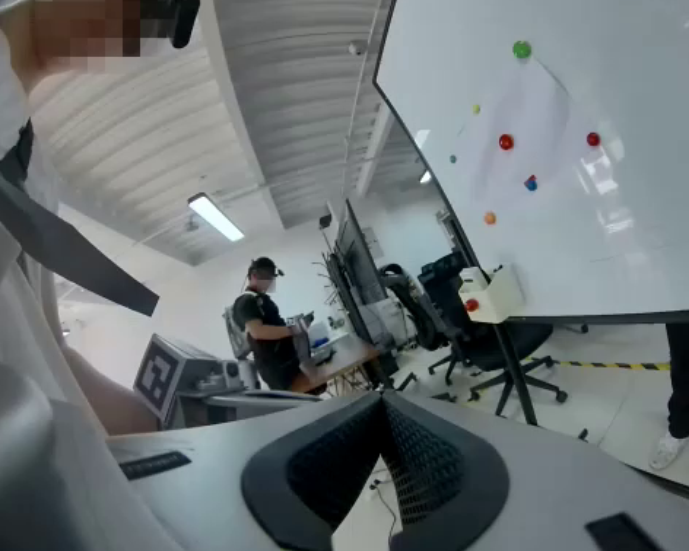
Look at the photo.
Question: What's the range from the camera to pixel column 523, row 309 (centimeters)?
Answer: 47.9 centimeters.

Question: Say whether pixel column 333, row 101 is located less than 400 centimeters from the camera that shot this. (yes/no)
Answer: Yes.

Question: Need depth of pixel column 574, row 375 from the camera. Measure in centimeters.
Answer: 93.2 centimeters.

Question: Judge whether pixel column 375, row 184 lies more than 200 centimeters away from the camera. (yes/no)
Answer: Yes.

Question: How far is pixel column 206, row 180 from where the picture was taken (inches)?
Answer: 97.6 inches.

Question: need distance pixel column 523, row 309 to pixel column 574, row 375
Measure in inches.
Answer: 51.6 inches.

